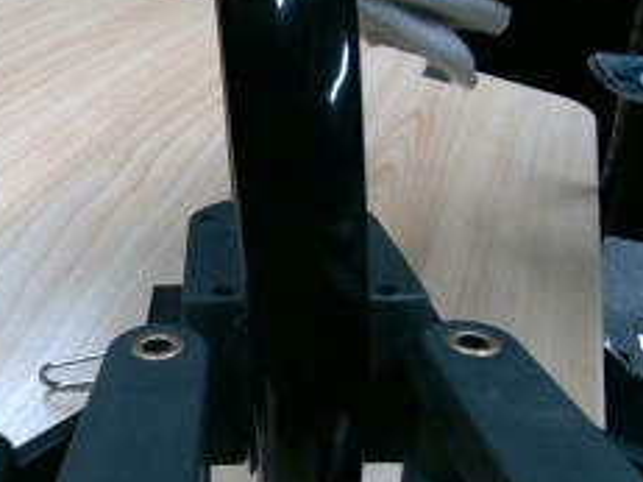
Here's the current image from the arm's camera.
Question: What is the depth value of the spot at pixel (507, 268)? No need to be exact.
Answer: Looks like 31 cm.

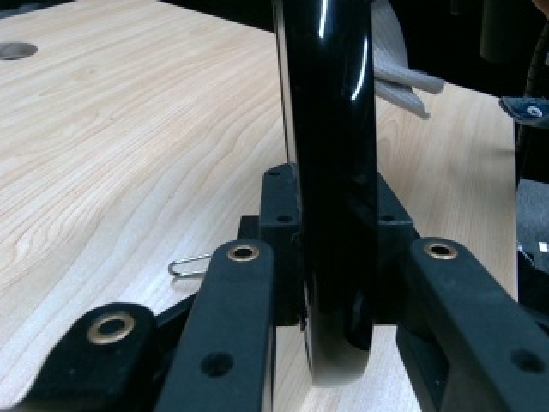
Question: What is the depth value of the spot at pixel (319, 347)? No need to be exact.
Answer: Looks like 8 cm.

